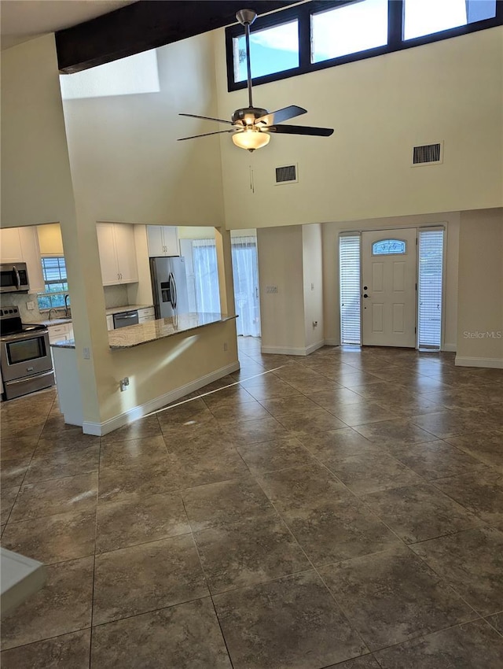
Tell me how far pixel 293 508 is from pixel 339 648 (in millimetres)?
1111

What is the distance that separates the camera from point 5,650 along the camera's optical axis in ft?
6.71

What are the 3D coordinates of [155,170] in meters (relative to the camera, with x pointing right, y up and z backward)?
(-1.09, 1.85, -4.98)

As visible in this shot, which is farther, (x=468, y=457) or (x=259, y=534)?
(x=468, y=457)

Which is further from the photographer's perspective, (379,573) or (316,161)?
(316,161)

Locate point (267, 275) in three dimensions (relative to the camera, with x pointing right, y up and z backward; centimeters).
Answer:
(27, 100, -752)

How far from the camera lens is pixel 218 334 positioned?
6.28 meters

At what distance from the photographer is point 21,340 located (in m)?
5.75

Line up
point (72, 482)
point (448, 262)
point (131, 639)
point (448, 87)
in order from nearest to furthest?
1. point (131, 639)
2. point (72, 482)
3. point (448, 87)
4. point (448, 262)

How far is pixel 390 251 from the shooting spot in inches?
294

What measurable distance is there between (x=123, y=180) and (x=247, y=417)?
2.82m

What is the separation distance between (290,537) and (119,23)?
3.84 metres

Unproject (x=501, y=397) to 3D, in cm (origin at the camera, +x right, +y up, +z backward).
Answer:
(285, -72, -504)

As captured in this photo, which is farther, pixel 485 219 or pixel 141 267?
pixel 141 267

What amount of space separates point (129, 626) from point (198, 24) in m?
3.66

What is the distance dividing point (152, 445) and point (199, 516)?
1.34 metres

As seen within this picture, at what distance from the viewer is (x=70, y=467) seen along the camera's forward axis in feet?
12.6

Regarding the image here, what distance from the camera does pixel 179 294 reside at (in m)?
8.16

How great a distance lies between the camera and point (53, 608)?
2.29 metres

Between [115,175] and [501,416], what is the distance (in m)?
4.63

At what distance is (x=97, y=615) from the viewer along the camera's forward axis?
222cm

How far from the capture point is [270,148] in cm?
575

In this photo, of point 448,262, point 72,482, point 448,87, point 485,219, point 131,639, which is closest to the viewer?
point 131,639
